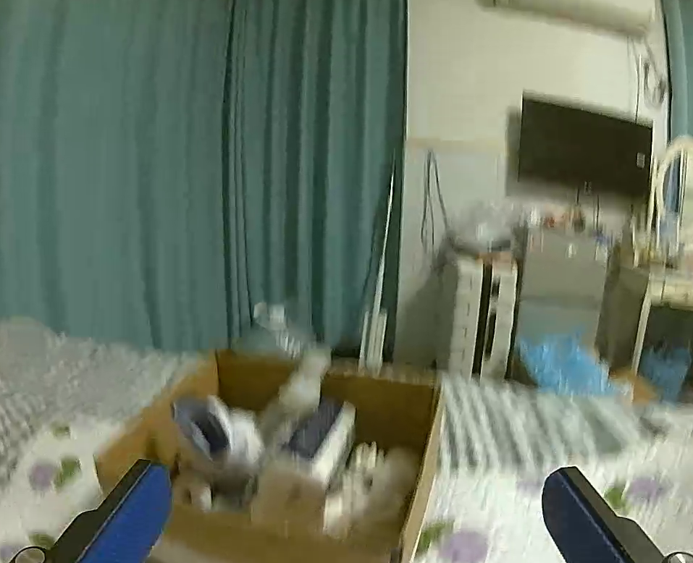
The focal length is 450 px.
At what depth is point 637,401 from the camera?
55.12 inches

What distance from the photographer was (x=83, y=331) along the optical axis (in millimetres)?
1248

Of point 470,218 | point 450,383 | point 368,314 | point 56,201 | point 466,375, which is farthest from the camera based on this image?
point 368,314

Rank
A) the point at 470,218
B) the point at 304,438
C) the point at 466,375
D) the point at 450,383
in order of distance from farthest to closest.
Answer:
1. the point at 470,218
2. the point at 466,375
3. the point at 450,383
4. the point at 304,438

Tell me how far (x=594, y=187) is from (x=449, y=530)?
208.2 centimetres

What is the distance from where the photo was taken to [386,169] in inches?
87.45

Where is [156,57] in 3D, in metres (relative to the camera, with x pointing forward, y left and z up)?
(1.501, 0.743, 0.908)

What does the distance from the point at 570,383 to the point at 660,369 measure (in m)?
0.676

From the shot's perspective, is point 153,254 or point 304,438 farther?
point 153,254

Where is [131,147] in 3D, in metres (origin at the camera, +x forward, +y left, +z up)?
(1.441, 0.773, 0.502)

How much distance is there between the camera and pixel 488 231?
1825 mm

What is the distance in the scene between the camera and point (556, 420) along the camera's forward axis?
49.4cm

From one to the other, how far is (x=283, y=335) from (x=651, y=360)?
1.640 metres

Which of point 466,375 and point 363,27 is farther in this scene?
point 363,27

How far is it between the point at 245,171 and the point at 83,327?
4.153 feet

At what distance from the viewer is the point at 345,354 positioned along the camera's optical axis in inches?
94.65

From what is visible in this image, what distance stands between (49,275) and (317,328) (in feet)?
4.919

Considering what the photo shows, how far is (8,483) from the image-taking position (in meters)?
0.351

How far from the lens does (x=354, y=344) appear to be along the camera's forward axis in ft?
7.837

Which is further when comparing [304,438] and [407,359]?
[407,359]

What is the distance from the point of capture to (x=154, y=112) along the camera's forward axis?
5.102 ft

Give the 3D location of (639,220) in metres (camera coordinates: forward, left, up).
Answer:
(1.934, -1.495, 0.361)

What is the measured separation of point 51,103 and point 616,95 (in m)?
2.424
